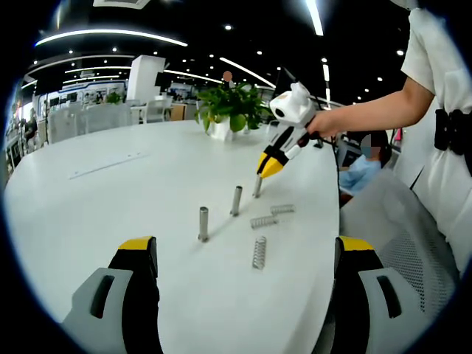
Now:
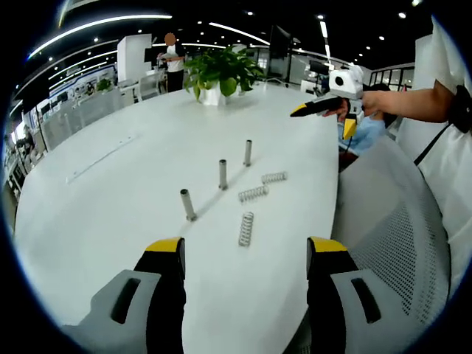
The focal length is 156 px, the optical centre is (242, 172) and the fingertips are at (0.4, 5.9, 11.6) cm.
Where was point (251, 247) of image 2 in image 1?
[265, 270]
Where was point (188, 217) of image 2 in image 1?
[200, 237]
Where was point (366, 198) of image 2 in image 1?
[366, 228]
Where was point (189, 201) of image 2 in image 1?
[206, 220]
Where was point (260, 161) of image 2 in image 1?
[268, 194]
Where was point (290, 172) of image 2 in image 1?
[297, 205]
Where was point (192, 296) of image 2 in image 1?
[209, 312]
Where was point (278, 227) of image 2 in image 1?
[289, 253]
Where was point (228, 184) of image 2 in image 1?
[239, 211]
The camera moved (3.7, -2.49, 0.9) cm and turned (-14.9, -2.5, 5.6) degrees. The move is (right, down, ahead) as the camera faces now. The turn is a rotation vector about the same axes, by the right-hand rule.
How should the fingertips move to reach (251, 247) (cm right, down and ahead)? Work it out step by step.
Same point in image 1: (265, 270)
Lens distortion: too large to triangulate
Estimated depth ≈ 19.5 cm
Right of the camera ≈ 1.2 cm
Down from the camera ≈ 10.2 cm
Offset = (right, down, depth) − fingertips = (1.2, 10.2, 19.5) − (0.4, 5.9, 11.6) = (0.8, 4.3, 7.9) cm
Between the fingers? no
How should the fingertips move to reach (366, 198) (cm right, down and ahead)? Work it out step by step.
Same point in image 1: (366, 228)
Lens distortion: too large to triangulate
Estimated depth ≈ 21.7 cm
Right of the camera ≈ 22.9 cm
Down from the camera ≈ 4.8 cm
Offset = (right, down, depth) − fingertips = (22.9, 4.8, 21.7) − (0.4, 5.9, 11.6) = (22.5, -1.1, 10.1) cm
Between the fingers? no
